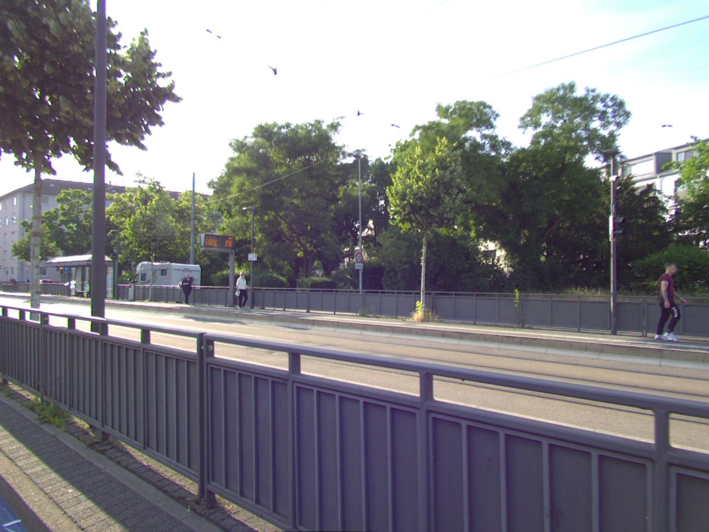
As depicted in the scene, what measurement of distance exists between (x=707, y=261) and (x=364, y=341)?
16.6 m

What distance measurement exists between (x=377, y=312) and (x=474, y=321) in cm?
364

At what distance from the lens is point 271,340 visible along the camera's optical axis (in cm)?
1191

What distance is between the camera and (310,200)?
2955cm

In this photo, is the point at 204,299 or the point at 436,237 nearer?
the point at 204,299

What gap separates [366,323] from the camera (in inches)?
526

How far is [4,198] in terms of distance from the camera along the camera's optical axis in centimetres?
7219

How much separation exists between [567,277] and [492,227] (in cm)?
514

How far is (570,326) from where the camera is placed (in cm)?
1225

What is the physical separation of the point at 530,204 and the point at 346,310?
1135 centimetres

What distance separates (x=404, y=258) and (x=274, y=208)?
9.18 m

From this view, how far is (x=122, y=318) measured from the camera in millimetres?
18573

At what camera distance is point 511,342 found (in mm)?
10390

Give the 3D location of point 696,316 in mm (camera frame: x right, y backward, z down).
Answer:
(7821, -10683, 1133)

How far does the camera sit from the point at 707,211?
24.7 metres

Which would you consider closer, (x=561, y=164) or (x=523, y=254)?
(x=561, y=164)

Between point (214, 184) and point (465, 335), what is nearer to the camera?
point (465, 335)

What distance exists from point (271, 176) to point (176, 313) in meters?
11.1

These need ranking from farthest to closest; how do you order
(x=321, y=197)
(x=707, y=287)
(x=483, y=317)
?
(x=321, y=197) → (x=707, y=287) → (x=483, y=317)

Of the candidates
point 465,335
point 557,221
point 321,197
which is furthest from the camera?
point 321,197

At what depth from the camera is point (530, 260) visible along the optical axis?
1030 inches

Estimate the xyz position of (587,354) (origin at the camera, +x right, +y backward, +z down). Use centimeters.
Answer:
(476, -939, 177)

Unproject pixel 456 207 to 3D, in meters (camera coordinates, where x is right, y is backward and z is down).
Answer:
(3.07, -13.68, -1.72)
